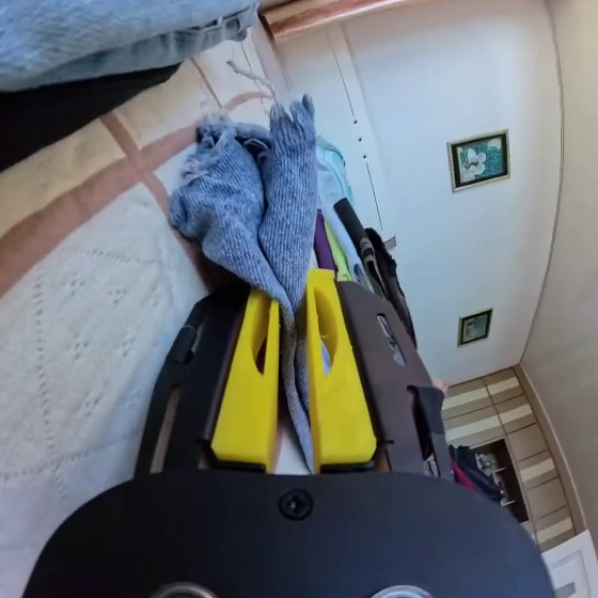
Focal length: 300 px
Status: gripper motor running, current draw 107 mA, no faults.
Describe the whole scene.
A black gripper with yellow fingers holds a piece of blue denim-like fabric above a pale quilted cover. More clothing or fabric in several colours is beyond it, and two small framed pictures hang on a light wall. The room appears tilted sideways in the view.

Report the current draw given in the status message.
The current draw is 107 mA.

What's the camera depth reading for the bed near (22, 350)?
Looks like 0.06 m.

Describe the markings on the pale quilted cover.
It has crossing brownish-pink bands and a stitched, dotted texture.

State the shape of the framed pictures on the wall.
Rectangular

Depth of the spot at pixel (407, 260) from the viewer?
The depth is 2.75 m.

